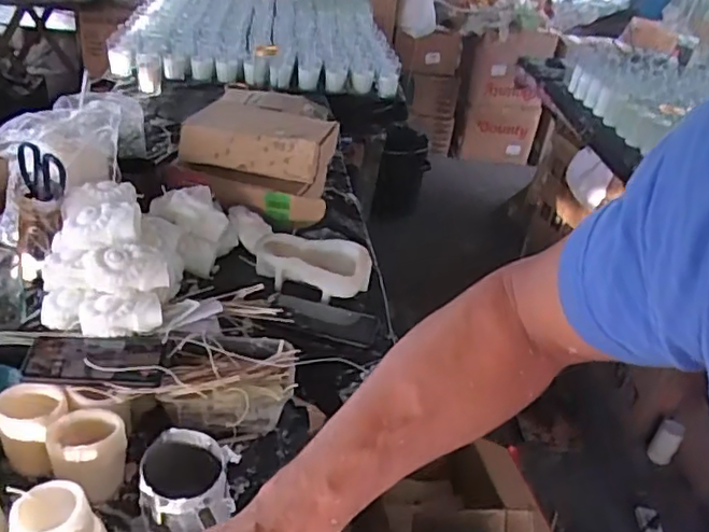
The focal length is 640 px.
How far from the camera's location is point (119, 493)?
689mm

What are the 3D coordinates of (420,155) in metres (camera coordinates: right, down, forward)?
(0.273, -0.463, 2.696)

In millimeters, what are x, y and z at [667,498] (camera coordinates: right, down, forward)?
(783, 582, 1652)

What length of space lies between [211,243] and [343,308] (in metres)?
0.229

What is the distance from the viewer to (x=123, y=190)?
892mm

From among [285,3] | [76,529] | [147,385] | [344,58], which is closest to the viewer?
[76,529]

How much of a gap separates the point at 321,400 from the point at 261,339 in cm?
13.9

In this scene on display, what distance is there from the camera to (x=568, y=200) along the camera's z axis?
223.9 cm

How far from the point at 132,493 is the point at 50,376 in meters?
0.160

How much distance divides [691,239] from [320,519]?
27.2 cm

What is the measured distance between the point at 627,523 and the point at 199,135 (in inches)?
52.06

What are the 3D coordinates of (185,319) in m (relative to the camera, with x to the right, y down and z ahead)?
(-0.217, 0.068, 0.804)

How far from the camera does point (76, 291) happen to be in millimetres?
810

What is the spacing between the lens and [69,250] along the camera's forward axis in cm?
81.3

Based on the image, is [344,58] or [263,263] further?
[344,58]

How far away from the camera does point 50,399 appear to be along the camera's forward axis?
686 millimetres

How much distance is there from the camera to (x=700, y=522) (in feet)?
5.210

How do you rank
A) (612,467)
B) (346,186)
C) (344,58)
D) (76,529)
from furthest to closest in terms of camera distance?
1. (344,58)
2. (612,467)
3. (346,186)
4. (76,529)

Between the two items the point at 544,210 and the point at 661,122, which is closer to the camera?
the point at 661,122

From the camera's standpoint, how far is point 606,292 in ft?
1.154

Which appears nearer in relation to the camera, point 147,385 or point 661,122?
point 147,385

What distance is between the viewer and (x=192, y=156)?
1.114 metres

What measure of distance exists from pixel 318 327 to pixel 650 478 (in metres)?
1.251
